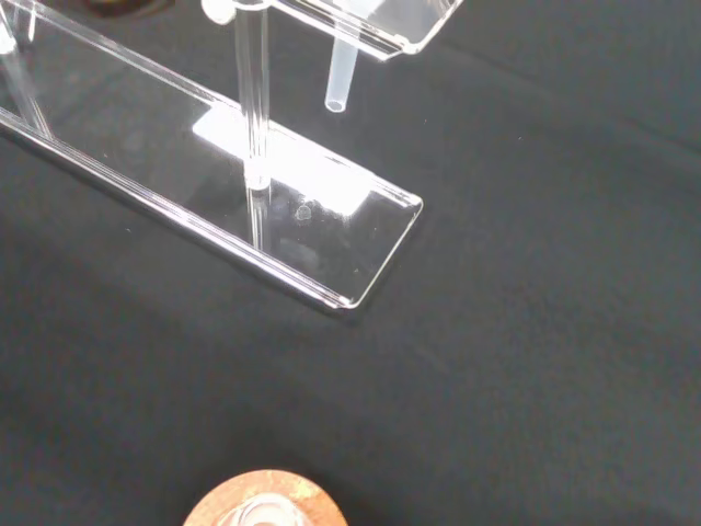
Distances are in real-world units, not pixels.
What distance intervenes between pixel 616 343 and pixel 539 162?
142mm

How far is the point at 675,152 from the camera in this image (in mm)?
496

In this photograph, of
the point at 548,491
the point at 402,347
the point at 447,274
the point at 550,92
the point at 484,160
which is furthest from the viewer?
the point at 550,92

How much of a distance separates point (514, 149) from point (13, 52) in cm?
36.1

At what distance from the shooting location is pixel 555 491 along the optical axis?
1.159 feet

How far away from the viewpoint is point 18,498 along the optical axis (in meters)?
0.32

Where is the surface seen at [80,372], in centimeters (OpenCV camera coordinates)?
(-14.6, 5.8, 36.0)

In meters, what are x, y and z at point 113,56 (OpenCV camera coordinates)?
(-0.173, -0.150, 0.485)

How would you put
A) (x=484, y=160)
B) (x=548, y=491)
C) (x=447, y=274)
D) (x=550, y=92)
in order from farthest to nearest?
(x=550, y=92) → (x=484, y=160) → (x=447, y=274) → (x=548, y=491)

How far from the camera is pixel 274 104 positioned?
0.48 metres

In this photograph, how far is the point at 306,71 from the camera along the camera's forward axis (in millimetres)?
500

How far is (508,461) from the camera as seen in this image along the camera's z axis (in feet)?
1.18

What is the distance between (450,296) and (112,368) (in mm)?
199

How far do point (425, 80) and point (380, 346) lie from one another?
8.94 inches

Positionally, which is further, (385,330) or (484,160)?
(484,160)

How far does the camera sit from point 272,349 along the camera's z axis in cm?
37.8

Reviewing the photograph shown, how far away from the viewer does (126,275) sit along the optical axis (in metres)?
0.39

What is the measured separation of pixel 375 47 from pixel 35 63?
0.33 meters

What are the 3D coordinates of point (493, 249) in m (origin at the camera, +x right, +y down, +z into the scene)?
(0.090, -0.010, 0.432)

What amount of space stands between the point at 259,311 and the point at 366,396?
80mm

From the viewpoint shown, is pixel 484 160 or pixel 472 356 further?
pixel 484 160

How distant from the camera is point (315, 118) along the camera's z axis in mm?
476

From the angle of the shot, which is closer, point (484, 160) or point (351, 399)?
point (351, 399)
